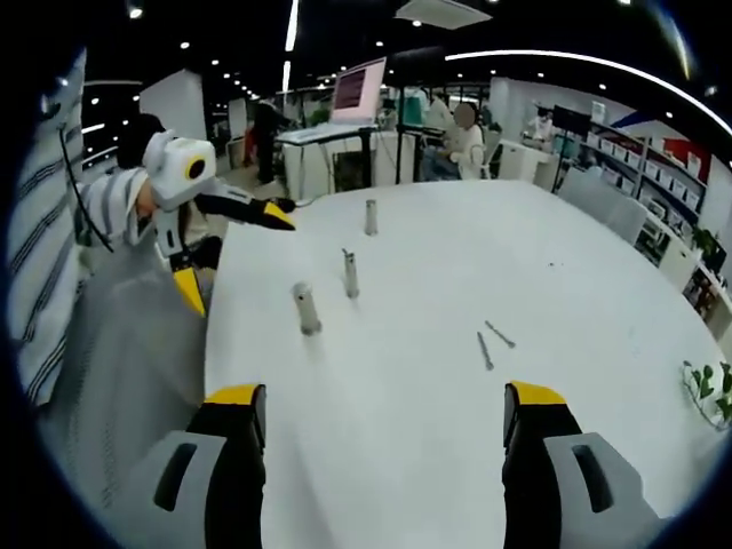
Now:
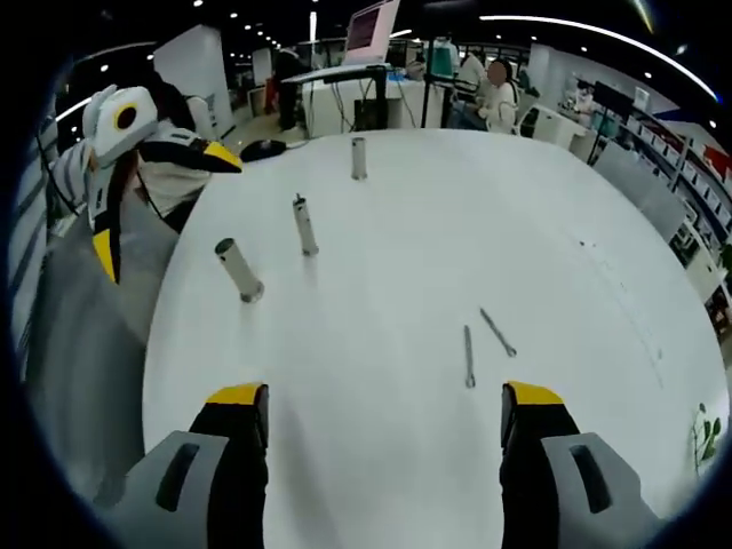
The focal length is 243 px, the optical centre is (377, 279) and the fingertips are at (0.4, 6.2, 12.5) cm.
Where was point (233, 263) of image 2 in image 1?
[307, 302]
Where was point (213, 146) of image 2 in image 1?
[270, 206]
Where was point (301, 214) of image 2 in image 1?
[351, 265]
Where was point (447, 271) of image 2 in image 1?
[457, 299]
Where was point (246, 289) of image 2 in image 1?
[309, 324]
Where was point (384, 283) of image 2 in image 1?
[415, 311]
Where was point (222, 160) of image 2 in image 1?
[279, 219]
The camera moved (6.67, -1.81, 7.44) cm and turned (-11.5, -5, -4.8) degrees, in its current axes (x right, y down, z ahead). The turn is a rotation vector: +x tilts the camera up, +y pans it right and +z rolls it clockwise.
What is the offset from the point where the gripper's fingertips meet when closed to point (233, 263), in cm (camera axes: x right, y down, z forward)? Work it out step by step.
Same point in image 1: (307, 302)
Lens distortion: too large to triangulate
Depth by eye ≈ 17.2 cm
Right of the camera ≈ -11.7 cm
Down from the camera ≈ -1.3 cm
Offset = (right, down, depth) − fingertips = (-11.7, -1.3, 17.2) − (0.4, 6.2, 12.5) = (-12.1, -7.5, 4.7) cm
Between the fingers? no
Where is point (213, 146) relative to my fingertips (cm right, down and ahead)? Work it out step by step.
Same point in image 1: (270, 206)
Lens distortion: too large to triangulate
Depth by eye ≈ 17.4 cm
Right of the camera ≈ -16.5 cm
Down from the camera ≈ -13.3 cm
Offset = (right, down, depth) − fingertips = (-16.5, -13.3, 17.4) − (0.4, 6.2, 12.5) = (-16.9, -19.5, 4.9) cm
Between the fingers? no
